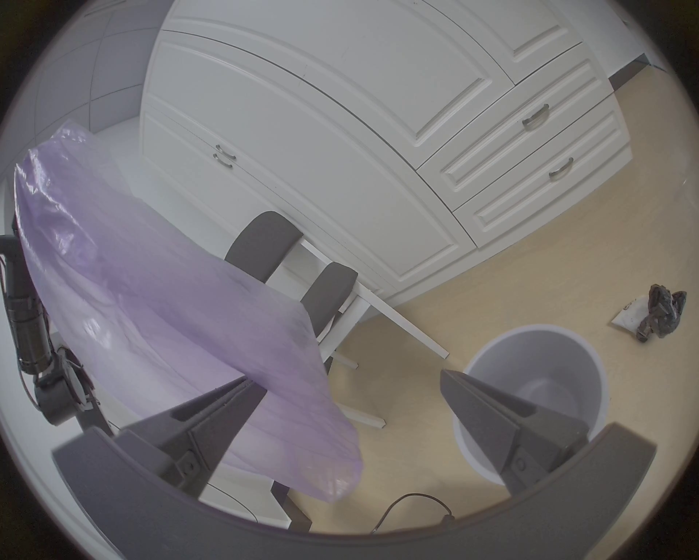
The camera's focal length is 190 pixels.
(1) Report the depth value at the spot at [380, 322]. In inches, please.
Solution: 40.1in
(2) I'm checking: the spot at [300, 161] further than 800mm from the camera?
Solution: No
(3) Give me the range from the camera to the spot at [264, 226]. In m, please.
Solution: 0.700m
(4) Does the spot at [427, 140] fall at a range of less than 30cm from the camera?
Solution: No
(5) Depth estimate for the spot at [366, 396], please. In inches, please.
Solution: 29.1in
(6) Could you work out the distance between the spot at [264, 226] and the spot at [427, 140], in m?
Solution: 0.647m
